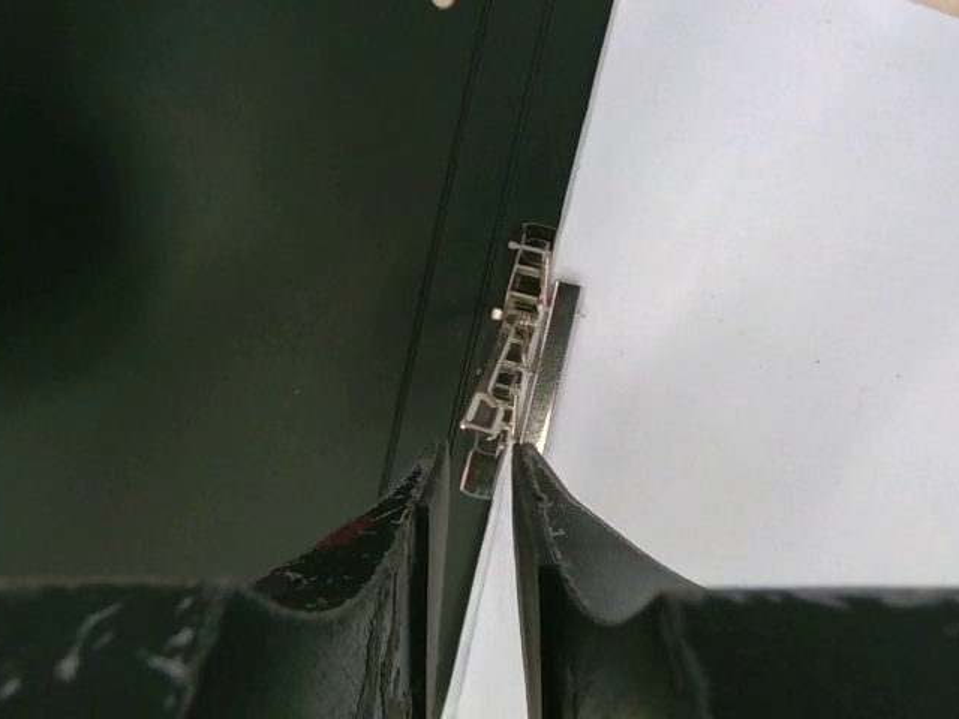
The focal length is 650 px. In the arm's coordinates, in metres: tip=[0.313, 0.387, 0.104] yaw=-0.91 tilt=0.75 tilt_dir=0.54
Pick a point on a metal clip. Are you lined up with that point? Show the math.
Metal clip: at (502, 403)
Spot straight below the gripper: (456, 392)
Offset right in the picture ≈ 0.016 m
Offset up in the picture ≈ -0.004 m
Picture right, in the arm's axes = (cos(yaw), sin(yaw)) = (cos(-0.91), sin(-0.91)) = (0.614, -0.790)
Picture up, in the arm's axes = (-sin(yaw), cos(yaw)) = (0.790, 0.614)
Move = offset right · picture right + offset up · picture up = 0.016 · (0.614, -0.790) + (-0.004) · (0.790, 0.614) = (0.007, -0.015) m
Target = tip + move = (0.313, 0.387) + (0.007, -0.015) = (0.320, 0.372) m
Length of the move = √(0.007² + (-0.015)²) = 0.017 m
Lined up (within 0.02 m)? 0.017 < 0.02, so yes
